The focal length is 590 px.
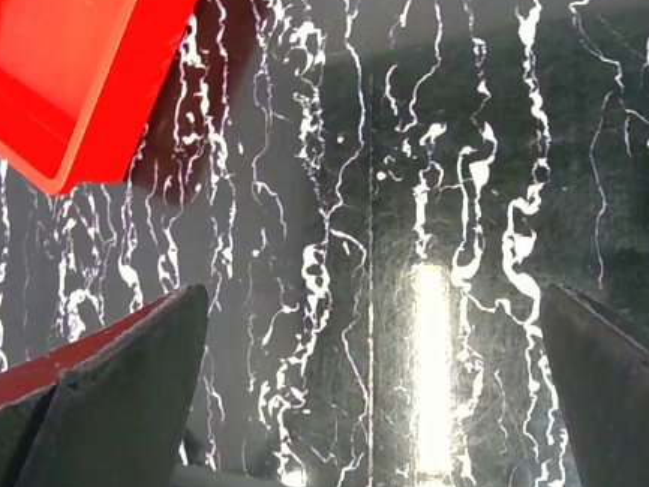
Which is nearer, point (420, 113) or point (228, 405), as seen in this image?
point (420, 113)

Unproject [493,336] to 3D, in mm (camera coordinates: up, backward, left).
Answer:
(-67, -415, -122)

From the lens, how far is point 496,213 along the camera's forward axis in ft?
1.359

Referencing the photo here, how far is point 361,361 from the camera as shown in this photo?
0.469 m

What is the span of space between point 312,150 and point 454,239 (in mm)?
145

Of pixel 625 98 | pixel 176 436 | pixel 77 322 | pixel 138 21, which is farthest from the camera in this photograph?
pixel 77 322

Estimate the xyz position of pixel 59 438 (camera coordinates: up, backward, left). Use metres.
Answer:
(-0.027, -0.087, 0.037)

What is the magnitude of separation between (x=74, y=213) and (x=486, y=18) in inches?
18.39

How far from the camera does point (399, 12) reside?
0.455 metres

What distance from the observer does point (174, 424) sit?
0.432 feet

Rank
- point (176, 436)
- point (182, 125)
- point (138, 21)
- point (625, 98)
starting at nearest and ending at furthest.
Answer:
point (176, 436) → point (625, 98) → point (138, 21) → point (182, 125)

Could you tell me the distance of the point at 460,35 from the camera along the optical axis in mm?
429

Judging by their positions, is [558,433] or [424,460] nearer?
[558,433]

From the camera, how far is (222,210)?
0.544 metres

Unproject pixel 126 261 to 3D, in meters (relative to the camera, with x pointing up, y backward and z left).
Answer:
(-0.017, -0.606, 0.196)

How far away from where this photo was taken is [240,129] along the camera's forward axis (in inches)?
21.05

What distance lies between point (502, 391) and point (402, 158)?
0.189 metres

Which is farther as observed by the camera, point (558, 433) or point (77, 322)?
point (77, 322)

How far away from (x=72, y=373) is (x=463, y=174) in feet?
1.209

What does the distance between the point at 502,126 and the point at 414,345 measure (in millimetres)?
176

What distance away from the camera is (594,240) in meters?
0.380

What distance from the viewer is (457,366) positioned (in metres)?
0.429

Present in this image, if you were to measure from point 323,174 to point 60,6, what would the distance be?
39.6cm
